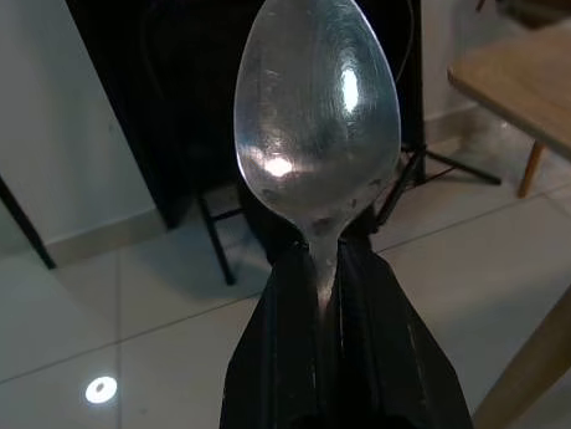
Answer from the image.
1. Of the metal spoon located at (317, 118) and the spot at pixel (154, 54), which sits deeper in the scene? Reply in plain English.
For the metal spoon located at (317, 118) versus the spot at pixel (154, 54), the deeper object is the spot at pixel (154, 54).
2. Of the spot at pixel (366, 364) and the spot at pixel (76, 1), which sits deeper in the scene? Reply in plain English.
For the spot at pixel (366, 364) versus the spot at pixel (76, 1), the deeper object is the spot at pixel (76, 1).
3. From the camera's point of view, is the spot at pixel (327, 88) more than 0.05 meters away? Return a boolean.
True
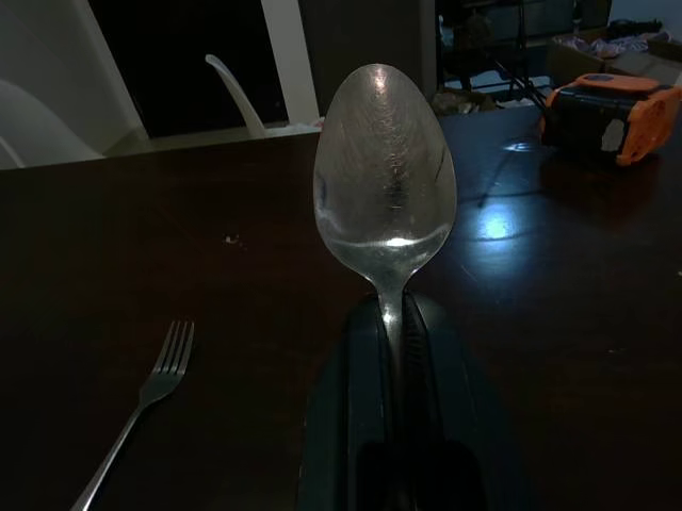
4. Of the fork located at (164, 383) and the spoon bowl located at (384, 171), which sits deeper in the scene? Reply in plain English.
For the fork located at (164, 383) versus the spoon bowl located at (384, 171), the deeper object is the fork.
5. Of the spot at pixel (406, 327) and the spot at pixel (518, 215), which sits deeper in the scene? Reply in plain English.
For the spot at pixel (406, 327) versus the spot at pixel (518, 215), the deeper object is the spot at pixel (518, 215).
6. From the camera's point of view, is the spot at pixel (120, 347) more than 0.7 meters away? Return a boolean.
False
